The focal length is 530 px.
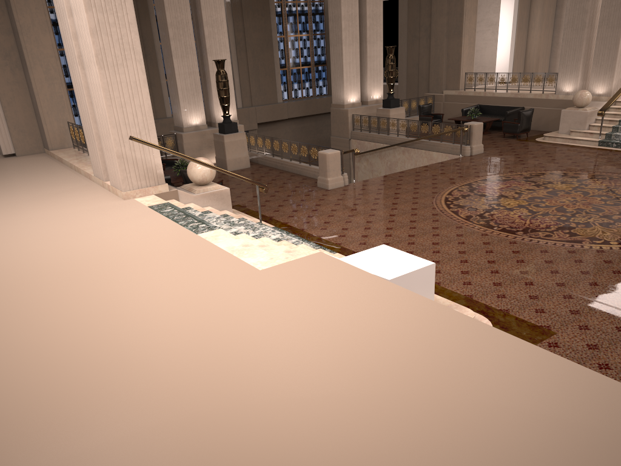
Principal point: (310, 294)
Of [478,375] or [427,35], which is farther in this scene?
[427,35]

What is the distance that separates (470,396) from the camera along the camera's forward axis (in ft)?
10.9

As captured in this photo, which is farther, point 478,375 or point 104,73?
point 104,73

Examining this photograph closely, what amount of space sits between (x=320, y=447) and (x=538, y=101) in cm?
1745

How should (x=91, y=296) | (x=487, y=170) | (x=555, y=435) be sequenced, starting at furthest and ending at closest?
1. (x=487, y=170)
2. (x=91, y=296)
3. (x=555, y=435)

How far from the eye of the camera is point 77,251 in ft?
20.7

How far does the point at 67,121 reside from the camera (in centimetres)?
1274

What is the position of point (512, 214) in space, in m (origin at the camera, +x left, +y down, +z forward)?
(-3.66, -1.45, 9.69)

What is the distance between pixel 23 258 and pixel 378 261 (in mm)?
4101

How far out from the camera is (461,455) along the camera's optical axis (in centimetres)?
287

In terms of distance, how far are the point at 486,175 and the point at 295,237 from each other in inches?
234

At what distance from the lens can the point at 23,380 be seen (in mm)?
3826

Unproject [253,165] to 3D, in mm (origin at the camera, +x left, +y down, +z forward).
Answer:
(1624, -3653, 15137)

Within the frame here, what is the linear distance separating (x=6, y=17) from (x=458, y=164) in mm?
11128

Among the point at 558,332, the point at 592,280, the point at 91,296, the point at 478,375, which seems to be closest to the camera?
the point at 478,375

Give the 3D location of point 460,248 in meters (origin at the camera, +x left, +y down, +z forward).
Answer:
(-2.33, -0.71, 8.29)

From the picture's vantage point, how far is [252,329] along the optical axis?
4.31 metres

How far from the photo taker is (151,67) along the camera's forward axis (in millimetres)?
20460

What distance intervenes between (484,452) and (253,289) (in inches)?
108

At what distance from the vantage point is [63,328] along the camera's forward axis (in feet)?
14.8

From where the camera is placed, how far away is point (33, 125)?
42.6ft

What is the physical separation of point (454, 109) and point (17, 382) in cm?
1925
